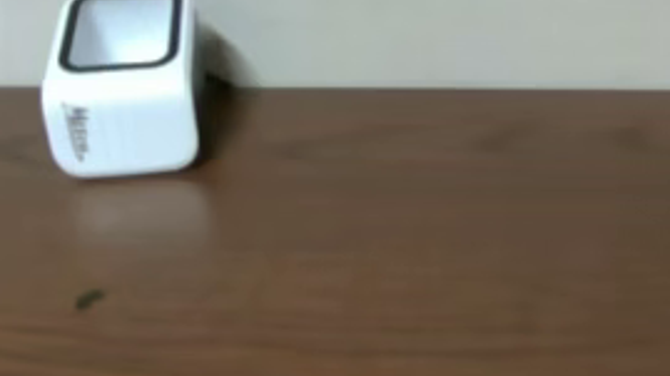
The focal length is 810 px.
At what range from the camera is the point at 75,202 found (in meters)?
0.50

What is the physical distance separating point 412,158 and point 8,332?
0.25m

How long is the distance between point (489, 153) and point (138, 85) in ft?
0.72

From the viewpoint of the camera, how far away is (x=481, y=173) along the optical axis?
1.629 feet

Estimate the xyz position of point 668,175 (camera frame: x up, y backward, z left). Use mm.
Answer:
(8, -474, -205)

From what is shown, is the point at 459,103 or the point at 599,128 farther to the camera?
the point at 459,103

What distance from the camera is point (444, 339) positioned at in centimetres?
36.4

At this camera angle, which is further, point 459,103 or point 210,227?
point 459,103

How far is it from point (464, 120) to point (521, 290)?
199 mm

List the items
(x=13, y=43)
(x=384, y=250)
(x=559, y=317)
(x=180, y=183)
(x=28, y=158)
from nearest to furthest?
(x=559, y=317)
(x=384, y=250)
(x=180, y=183)
(x=28, y=158)
(x=13, y=43)

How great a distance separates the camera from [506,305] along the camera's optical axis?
1.250 ft

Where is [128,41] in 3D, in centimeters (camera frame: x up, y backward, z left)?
(9.5, -54.7, 13.0)

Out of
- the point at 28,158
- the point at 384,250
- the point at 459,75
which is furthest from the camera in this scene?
the point at 459,75

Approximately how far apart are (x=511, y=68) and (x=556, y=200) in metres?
0.17

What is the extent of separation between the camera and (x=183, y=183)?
1.691 feet

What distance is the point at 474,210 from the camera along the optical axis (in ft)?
1.51

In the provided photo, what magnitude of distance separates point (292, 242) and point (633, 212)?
0.630ft

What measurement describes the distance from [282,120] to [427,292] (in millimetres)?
228

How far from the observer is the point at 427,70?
611 mm

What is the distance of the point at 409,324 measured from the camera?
14.79 inches

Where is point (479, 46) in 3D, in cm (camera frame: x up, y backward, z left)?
(10.5, -59.3, -10.9)

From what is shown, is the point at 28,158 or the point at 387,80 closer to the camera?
the point at 28,158

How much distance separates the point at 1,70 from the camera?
0.68 metres
